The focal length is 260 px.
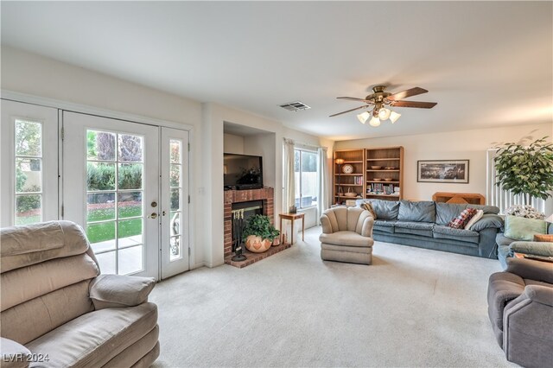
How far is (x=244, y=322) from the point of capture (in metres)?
2.36

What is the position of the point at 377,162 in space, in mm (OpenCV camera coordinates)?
(2740, -576, 7090)

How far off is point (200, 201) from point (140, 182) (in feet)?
2.96

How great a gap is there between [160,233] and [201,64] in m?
2.11

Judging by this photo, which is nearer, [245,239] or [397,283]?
[397,283]

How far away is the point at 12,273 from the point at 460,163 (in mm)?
7312

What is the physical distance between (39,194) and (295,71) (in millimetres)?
2651

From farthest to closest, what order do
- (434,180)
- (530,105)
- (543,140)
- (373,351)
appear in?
1. (434,180)
2. (543,140)
3. (530,105)
4. (373,351)

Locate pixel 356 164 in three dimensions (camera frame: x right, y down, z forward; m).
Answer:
(2.29, -0.56, 7.45)

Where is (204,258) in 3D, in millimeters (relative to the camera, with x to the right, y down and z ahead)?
(-1070, 1108, 3861)

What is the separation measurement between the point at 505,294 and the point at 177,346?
2.54 metres

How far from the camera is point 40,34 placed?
1973mm

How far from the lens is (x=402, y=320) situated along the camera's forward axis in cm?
241

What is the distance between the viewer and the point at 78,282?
73.3 inches

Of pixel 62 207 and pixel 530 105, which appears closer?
pixel 62 207

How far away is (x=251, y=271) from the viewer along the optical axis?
3625 mm

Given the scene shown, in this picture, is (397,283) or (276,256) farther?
(276,256)

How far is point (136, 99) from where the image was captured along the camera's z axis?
120 inches

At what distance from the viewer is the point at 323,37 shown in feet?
6.51

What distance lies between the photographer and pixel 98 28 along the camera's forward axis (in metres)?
1.87

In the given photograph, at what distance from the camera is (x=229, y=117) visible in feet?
13.1

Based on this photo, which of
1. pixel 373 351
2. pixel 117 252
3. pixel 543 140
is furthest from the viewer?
pixel 543 140

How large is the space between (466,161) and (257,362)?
244 inches
